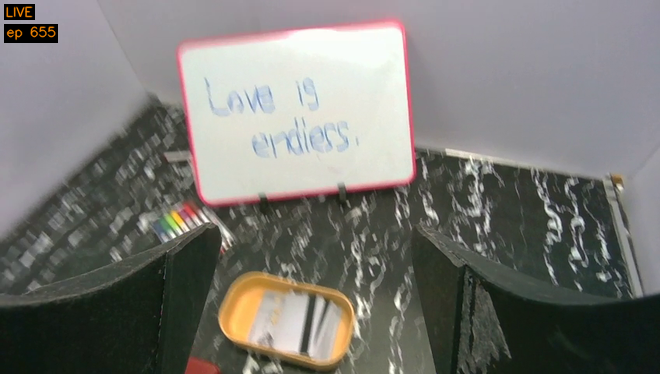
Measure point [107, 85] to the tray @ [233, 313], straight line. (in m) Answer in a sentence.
Point [107, 85] and the tray @ [233, 313] sit about 0.698m from each other.
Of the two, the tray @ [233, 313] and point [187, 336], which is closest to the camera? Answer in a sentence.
Of the tray @ [233, 313] and point [187, 336], the one in front from the camera's view is point [187, 336].
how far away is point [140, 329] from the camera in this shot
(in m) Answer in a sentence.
The range from the camera to point [140, 329] is 0.086m.
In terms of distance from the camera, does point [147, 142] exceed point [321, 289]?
yes
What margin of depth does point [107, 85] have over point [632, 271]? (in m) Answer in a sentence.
The offset in depth of point [107, 85] relative to point [632, 271] is 0.302m.
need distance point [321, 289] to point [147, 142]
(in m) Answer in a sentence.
distance from point [321, 289] to point [147, 142] is roughly 0.592m
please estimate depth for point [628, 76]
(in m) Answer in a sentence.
Along the camera's viewing axis, point [628, 76] is 0.544m out.
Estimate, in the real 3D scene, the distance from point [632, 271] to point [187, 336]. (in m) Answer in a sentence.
The estimated distance from point [187, 336] to point [632, 271] is 0.689m.
